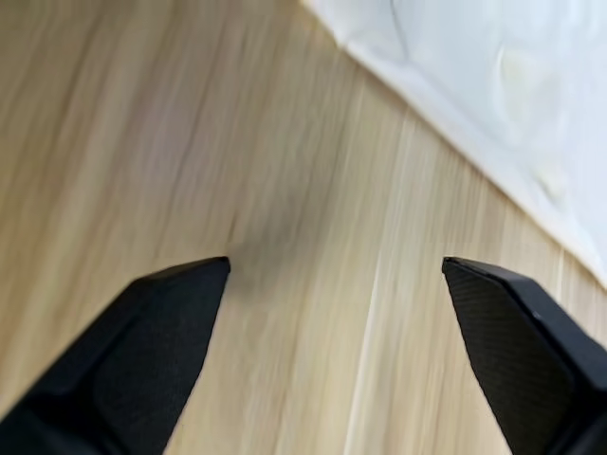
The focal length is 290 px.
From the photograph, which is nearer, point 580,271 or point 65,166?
point 65,166

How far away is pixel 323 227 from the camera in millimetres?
130

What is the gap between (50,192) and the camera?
0.087 meters

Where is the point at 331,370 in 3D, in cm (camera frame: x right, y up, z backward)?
(0.9, -5.7, -13.0)

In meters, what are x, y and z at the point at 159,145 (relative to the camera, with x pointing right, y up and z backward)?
(-0.052, 0.034, -0.100)

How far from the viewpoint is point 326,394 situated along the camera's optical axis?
129mm

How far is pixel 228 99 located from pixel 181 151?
28 millimetres

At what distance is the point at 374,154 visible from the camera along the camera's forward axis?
5.67 inches

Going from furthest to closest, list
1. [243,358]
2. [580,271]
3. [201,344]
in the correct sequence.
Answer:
[580,271], [243,358], [201,344]

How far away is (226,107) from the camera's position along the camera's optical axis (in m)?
0.110

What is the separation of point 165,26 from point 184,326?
0.103 m

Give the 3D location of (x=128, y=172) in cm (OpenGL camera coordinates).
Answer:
(-6.1, 2.4, -9.6)

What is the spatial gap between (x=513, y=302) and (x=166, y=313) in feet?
0.254

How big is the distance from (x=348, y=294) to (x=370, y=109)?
9.1cm

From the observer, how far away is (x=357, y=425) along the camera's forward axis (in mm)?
135

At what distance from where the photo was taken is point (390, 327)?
14.6 cm

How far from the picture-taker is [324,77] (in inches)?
5.15

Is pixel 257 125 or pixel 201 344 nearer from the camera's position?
pixel 201 344

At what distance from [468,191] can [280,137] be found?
122 millimetres

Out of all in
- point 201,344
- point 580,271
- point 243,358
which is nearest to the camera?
point 201,344

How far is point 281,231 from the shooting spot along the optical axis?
12.0 centimetres

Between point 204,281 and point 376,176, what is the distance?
10.0cm
